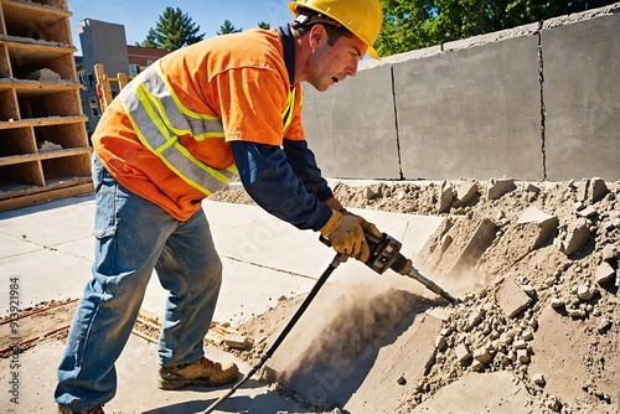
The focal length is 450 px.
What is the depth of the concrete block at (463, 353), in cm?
212.5
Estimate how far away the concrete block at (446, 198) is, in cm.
443.8
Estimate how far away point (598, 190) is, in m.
2.79
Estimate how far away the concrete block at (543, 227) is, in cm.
266.0
